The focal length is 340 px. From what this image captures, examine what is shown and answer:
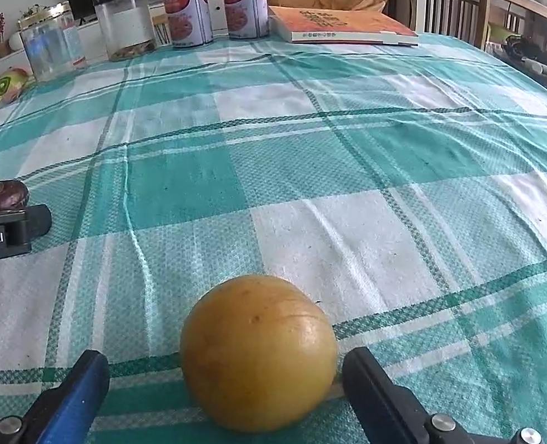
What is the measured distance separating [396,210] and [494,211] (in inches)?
2.73

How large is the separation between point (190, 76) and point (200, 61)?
0.062m

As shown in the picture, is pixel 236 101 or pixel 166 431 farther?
pixel 236 101

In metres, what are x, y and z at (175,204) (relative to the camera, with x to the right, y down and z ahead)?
(-0.055, -0.010, 0.187)

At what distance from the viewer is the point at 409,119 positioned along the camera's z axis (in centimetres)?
26.2

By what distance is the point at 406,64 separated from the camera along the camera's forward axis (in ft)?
1.237

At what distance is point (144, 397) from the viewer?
0.106 meters

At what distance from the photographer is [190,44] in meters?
0.453

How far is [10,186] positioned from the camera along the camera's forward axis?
0.593ft

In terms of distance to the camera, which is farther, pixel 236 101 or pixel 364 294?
pixel 236 101

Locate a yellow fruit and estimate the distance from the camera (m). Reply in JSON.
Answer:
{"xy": [259, 352], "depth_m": 0.081}

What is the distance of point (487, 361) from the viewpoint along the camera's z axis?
0.114 meters

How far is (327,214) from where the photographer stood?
177 millimetres

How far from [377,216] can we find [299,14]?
0.456 meters

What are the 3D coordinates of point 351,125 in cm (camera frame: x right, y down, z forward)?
(6.0, -7.3, 24.9)

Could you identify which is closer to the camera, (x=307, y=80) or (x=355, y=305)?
(x=355, y=305)

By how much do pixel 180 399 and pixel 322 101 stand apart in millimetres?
253

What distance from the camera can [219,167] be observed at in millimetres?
211
